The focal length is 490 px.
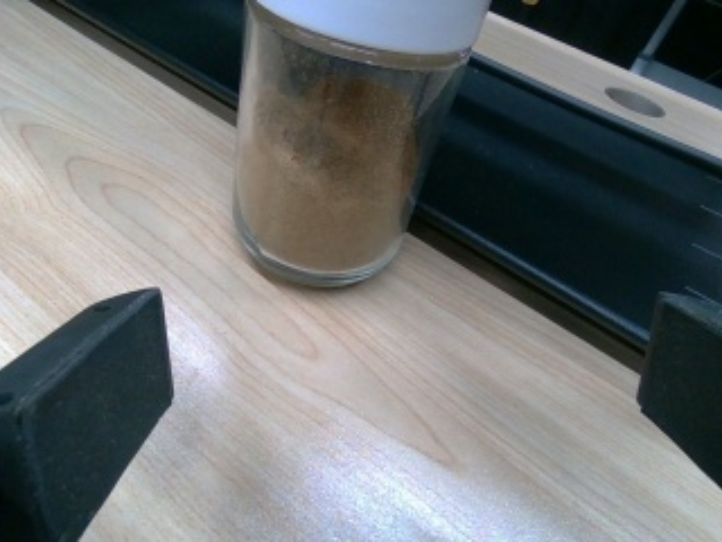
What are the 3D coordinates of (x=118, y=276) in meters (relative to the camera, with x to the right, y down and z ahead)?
(-0.056, 0.001, 0.112)

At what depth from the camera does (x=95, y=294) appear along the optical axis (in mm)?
108

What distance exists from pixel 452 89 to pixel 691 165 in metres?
0.174

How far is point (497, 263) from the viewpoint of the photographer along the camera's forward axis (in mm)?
137

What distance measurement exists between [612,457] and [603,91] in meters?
0.269

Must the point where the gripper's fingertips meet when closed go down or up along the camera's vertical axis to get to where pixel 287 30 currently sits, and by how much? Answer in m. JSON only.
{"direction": "up", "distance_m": 0.049}

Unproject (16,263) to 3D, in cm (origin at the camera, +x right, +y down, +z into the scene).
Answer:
(-7.7, -0.2, 10.8)

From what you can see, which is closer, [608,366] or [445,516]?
[445,516]

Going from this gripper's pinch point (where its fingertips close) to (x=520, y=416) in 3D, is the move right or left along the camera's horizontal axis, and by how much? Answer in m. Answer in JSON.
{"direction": "right", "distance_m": 0.027}

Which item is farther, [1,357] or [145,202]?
[145,202]

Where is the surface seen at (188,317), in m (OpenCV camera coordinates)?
(-0.038, 0.010, 0.109)

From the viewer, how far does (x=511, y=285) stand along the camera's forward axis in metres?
0.141

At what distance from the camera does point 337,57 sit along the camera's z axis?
83mm

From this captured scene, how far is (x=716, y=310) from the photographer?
0.060 m

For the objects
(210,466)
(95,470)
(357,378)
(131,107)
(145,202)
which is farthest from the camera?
(131,107)

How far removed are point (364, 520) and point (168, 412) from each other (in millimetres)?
41

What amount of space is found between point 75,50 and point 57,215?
101 millimetres

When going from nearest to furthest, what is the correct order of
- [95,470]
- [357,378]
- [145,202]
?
[95,470], [357,378], [145,202]

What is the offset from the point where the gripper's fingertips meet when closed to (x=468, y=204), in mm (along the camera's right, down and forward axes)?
(24, -29, 37)

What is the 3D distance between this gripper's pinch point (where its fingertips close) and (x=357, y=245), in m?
0.017

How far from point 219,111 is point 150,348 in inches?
5.30

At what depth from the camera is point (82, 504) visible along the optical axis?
0.157 ft

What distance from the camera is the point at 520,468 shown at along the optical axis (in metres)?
0.099

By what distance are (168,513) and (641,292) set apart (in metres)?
0.129

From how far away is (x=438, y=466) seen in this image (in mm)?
96

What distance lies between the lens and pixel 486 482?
0.096m
